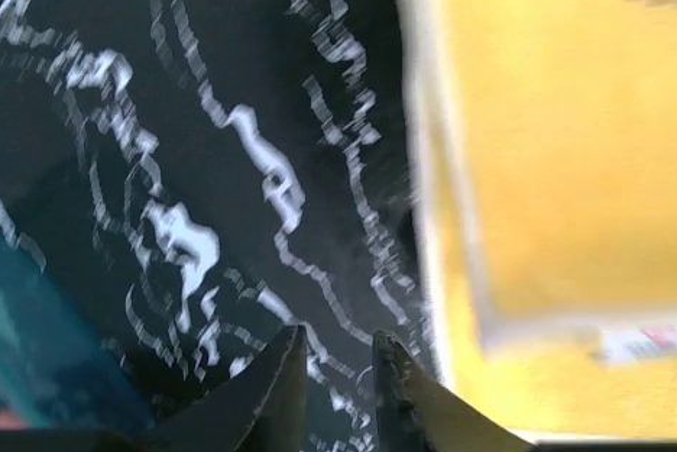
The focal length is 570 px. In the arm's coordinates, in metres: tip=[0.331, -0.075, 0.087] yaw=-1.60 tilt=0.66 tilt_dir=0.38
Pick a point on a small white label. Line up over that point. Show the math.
Small white label: pixel (631, 345)
Spot straight below the gripper: (398, 272)
Error right in the picture ~ 0.086 m
Error up in the picture ~ -0.020 m
Picture right, in the arm's axes = (cos(yaw), sin(yaw)) = (cos(-1.60), sin(-1.60)) = (-0.029, -1.000)
Picture up, in the arm's axes = (-sin(yaw), cos(yaw)) = (1.000, -0.029)
Move = error right * picture right + error up * picture up = 0.086 * (-0.029, -1.000) + (-0.020) * (1.000, -0.029) = (-0.022, -0.085) m
New position = tip + move = (0.331, -0.075) + (-0.022, -0.085) = (0.309, -0.160) m
Length of the move = sqrt((-0.022)**2 + (-0.085)**2) = 0.088 m
Lined up before moving (within 0.02 m)? 0.088 >= 0.02, so no
